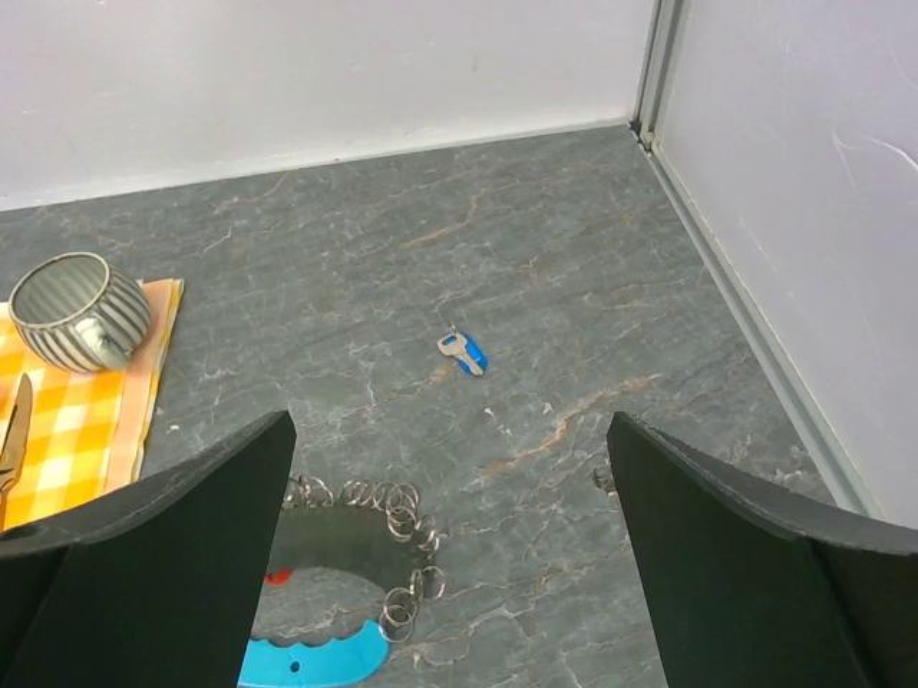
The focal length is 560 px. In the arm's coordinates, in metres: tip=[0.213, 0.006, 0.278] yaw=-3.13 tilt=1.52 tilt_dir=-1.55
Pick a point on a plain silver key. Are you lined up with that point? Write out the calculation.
Plain silver key: pixel (453, 347)
Spot straight below the gripper: (492, 630)
Error right in the image ~ -0.023 m
Error up in the image ~ 0.228 m
Image right, in the arm's axes = (cos(yaw), sin(yaw)) = (cos(-3.13), sin(-3.13)) = (-1.000, -0.012)
Image up, in the arm's axes = (-sin(yaw), cos(yaw)) = (0.012, -1.000)
Move = error right * image right + error up * image up = -0.023 * (-1.000, -0.012) + 0.228 * (0.012, -1.000) = (0.026, -0.228) m
Target = tip + move = (0.213, 0.006) + (0.026, -0.228) = (0.239, -0.222) m
Distance to move = sqrt(0.026**2 + (-0.228)**2) = 0.229 m
Lined up (within 0.02 m)? 0.229 >= 0.02, so no
